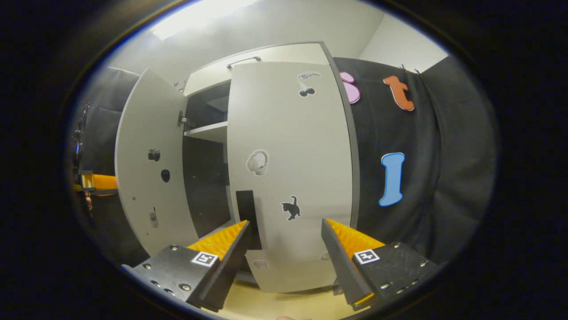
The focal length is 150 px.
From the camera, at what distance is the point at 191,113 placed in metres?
0.414

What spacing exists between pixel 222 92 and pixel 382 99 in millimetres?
774

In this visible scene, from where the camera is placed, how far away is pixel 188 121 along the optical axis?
404 mm

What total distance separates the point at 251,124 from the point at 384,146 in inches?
25.29

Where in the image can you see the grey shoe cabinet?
[266,53]

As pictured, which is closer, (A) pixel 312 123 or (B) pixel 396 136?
(A) pixel 312 123

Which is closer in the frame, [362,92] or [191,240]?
[191,240]

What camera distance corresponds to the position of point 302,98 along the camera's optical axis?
0.278m

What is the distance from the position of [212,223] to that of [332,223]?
55.8 centimetres

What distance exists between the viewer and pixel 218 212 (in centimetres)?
55.8

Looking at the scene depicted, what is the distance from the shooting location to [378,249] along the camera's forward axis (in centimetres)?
6.6

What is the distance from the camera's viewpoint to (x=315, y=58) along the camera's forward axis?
29.7 cm

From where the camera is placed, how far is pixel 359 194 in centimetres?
28.8

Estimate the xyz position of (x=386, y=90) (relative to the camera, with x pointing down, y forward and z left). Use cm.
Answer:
(-47.3, 54.6, -57.9)

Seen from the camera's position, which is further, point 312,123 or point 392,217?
point 392,217

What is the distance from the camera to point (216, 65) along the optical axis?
1.159 feet

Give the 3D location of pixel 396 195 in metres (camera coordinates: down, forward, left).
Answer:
(0.193, 0.573, -0.596)

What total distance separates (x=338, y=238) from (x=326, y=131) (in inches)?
9.42
